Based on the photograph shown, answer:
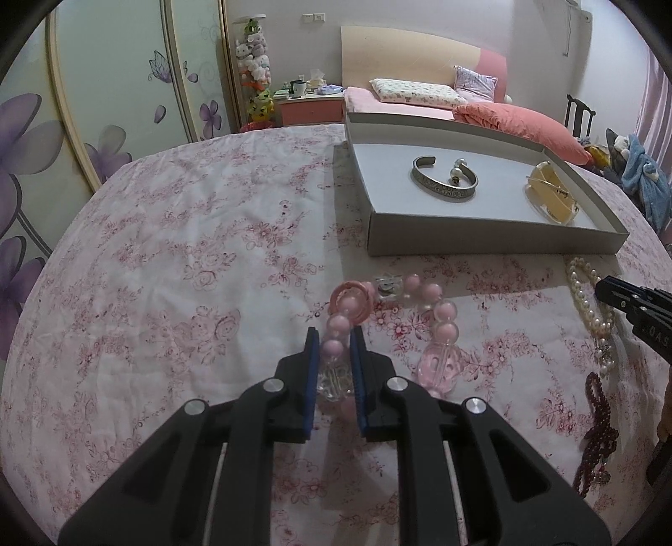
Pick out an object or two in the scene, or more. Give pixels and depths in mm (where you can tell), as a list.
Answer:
- dark red bead bracelet (597, 424)
- pink bead bracelet (437, 313)
- pearl bracelet (588, 294)
- grey tray (483, 244): 157 mm

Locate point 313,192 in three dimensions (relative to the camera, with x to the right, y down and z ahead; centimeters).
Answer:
(-1.9, -7.0, 21.4)

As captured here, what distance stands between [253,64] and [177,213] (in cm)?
188.2

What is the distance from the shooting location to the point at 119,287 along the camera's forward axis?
15.2cm

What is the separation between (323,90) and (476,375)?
1.999m

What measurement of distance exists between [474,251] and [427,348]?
0.272 feet

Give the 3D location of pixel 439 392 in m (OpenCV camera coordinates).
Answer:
(0.050, 0.058, 0.109)

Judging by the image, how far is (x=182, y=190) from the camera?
23.4 cm

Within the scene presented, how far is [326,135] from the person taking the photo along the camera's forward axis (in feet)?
0.991

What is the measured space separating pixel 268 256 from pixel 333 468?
0.132 meters

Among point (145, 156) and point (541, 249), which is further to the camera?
point (145, 156)

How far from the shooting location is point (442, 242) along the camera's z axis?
0.511 feet

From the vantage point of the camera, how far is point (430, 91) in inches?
54.85

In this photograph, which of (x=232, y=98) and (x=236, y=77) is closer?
(x=236, y=77)

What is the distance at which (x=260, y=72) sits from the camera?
54.77 inches

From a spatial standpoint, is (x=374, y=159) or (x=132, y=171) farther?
(x=132, y=171)

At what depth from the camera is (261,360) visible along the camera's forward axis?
0.123 metres

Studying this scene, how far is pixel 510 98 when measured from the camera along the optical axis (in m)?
1.556
